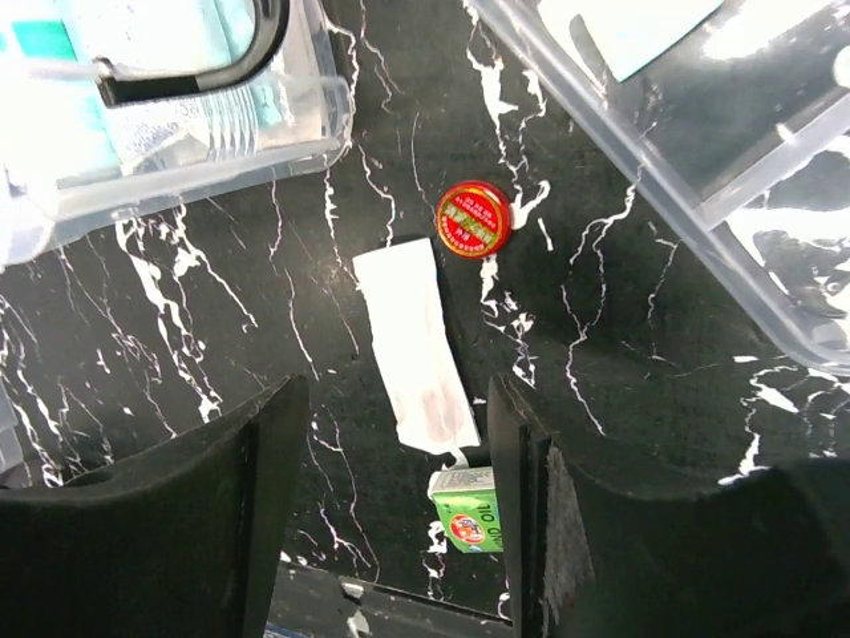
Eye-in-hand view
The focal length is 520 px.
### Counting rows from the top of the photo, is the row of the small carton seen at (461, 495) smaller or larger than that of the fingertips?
larger

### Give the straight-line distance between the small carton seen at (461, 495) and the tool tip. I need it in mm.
82 millimeters

